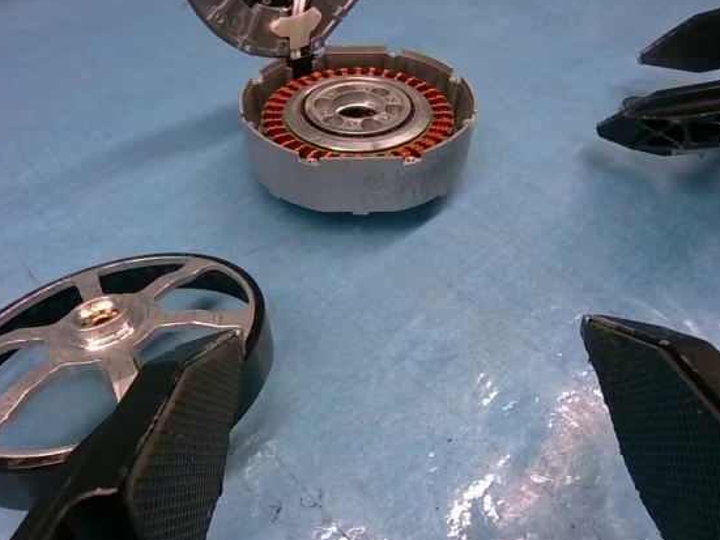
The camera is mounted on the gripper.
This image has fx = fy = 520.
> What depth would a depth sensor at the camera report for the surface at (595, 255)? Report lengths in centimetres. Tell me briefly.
Roughly 18.2 centimetres from the viewpoint.
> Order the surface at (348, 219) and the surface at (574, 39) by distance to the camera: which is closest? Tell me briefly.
The surface at (348, 219), by the look of it.
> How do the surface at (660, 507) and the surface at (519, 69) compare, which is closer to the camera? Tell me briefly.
The nearer one is the surface at (660, 507).
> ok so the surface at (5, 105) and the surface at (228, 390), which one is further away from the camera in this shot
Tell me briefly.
The surface at (5, 105) is further away.
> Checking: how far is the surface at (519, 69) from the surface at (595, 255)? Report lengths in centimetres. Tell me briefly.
14.2 centimetres
